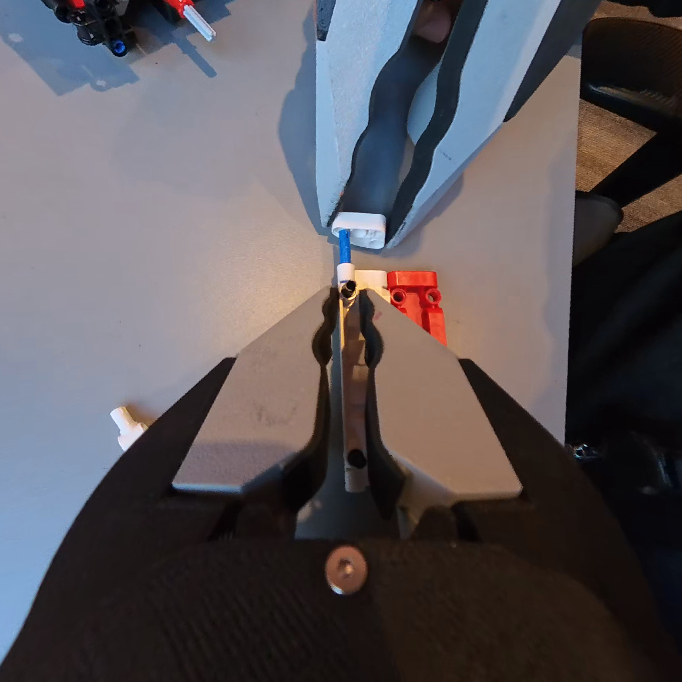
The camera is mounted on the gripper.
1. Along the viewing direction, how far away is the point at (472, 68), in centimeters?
11.5 cm.
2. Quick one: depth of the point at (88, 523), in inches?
2.4 in.
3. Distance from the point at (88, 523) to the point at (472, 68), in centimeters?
16.2 cm.
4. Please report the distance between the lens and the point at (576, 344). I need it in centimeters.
22.5 cm.
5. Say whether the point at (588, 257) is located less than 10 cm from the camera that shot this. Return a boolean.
False
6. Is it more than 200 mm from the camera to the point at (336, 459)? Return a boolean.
False
